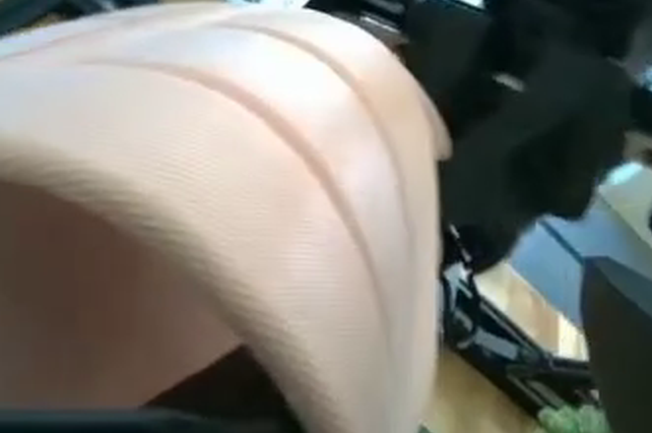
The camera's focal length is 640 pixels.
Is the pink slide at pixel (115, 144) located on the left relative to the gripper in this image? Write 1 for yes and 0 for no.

1

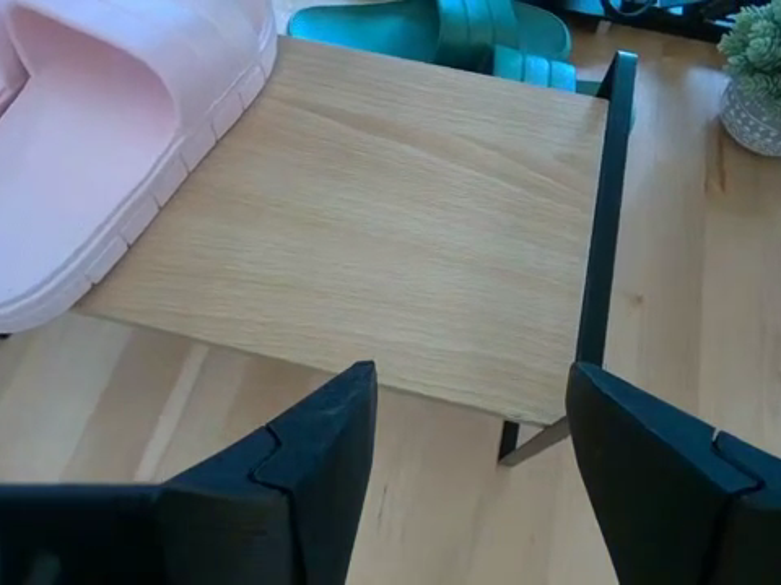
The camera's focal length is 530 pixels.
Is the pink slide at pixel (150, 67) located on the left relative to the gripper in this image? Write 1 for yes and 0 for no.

1

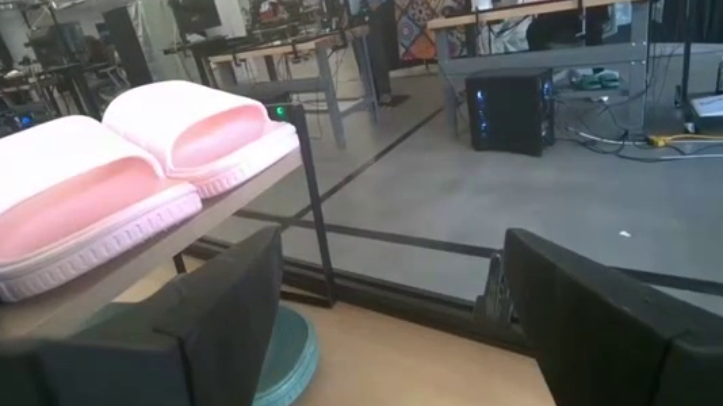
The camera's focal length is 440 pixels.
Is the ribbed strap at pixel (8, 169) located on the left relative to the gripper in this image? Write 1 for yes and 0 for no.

1

